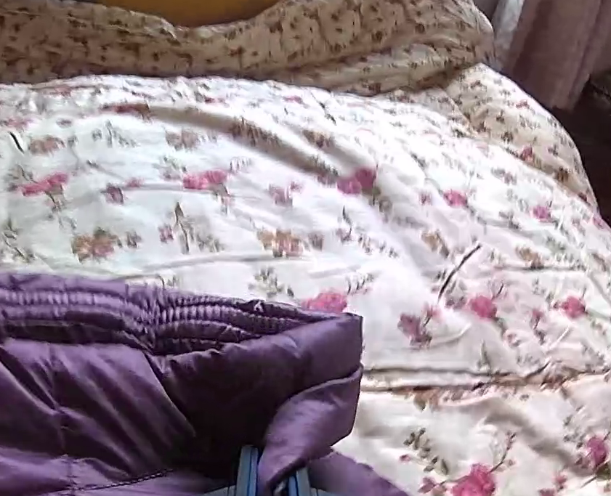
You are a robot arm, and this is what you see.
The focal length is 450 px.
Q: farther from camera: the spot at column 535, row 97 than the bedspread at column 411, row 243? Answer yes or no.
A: yes
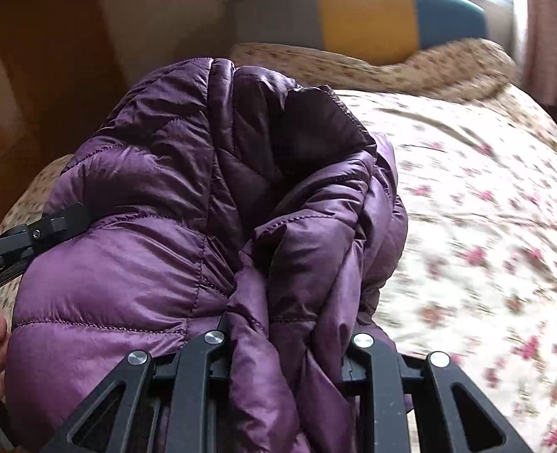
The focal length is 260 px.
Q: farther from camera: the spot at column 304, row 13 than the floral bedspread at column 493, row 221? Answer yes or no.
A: yes
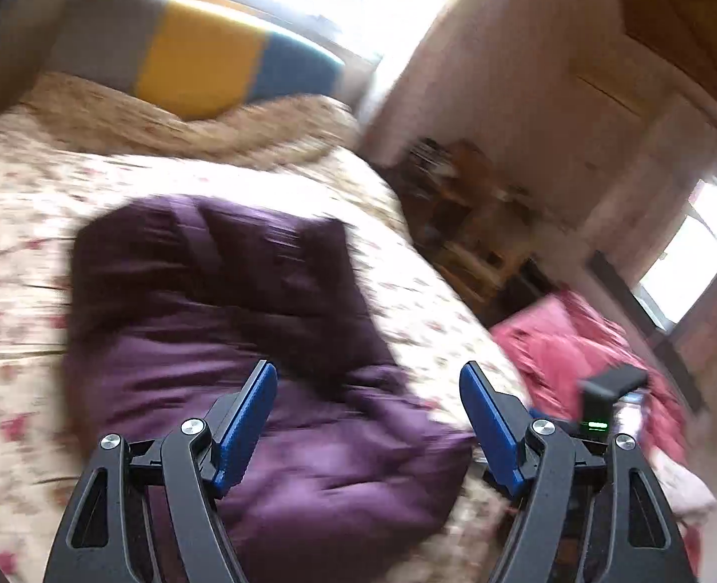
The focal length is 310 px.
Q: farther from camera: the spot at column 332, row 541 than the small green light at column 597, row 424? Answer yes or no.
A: no
